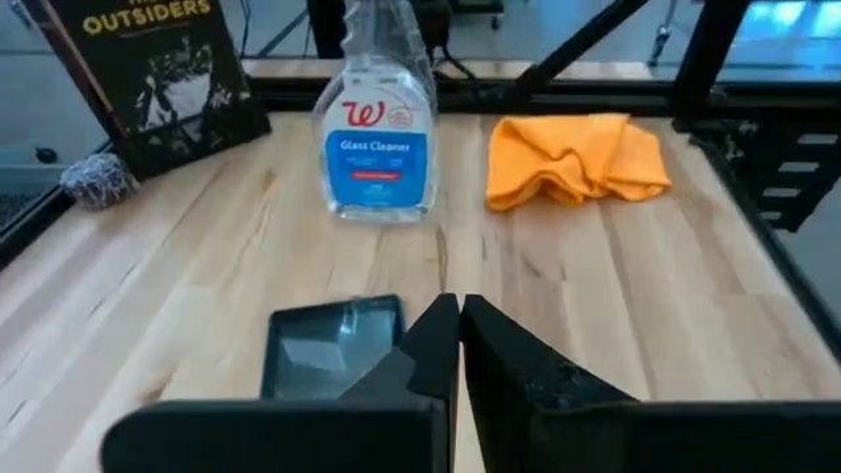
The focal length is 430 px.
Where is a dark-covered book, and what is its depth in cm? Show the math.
Position in the image: (150, 79)
Edges: (81, 93), (228, 31)
Size in the image = √((228 - 81)² + (93 - 31)²) = 160 px
Actual size ≈ 17.8 cm
Depth = focal length × actual size / size in the image = 430 × 17.8 / 160 = 47.8 cm
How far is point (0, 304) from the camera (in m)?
0.378
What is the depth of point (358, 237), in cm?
42.3
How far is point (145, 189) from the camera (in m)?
0.492
